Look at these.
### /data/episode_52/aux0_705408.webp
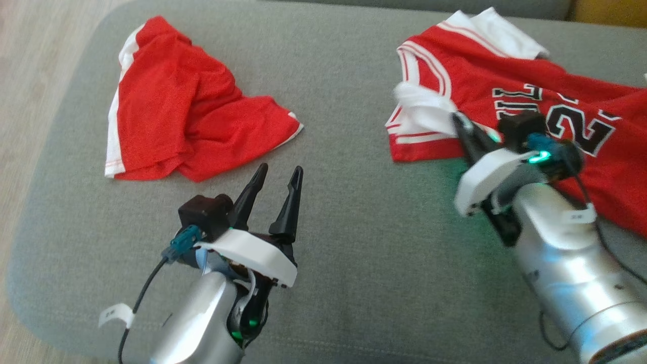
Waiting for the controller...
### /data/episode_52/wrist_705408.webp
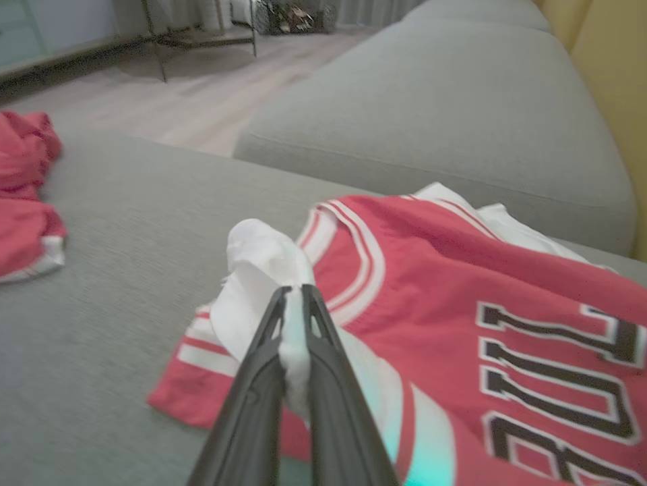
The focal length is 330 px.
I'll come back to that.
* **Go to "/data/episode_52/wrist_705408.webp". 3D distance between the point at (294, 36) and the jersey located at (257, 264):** 321.8 cm
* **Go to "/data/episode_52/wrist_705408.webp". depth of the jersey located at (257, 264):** 14.1 cm
